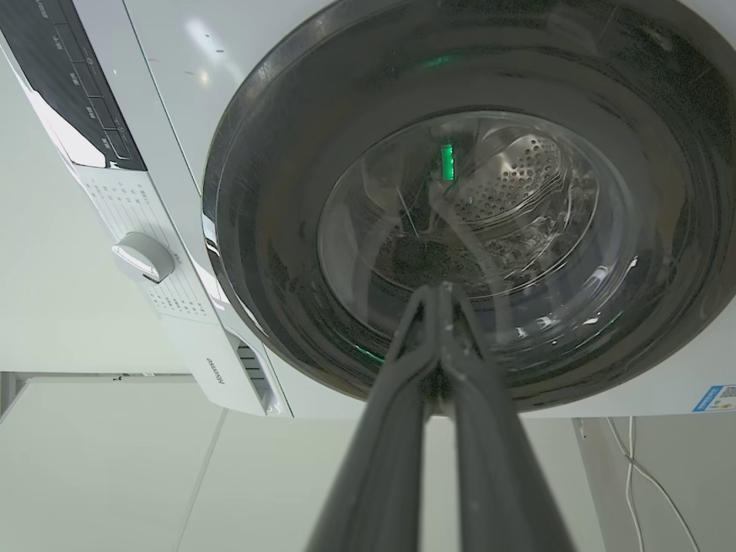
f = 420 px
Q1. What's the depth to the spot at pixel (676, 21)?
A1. Around 23.5 centimeters.

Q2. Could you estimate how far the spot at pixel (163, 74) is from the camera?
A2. Around 35.9 centimeters.

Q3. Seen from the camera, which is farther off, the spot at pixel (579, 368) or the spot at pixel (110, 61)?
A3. The spot at pixel (579, 368).

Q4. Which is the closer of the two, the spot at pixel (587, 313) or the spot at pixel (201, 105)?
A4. The spot at pixel (201, 105).

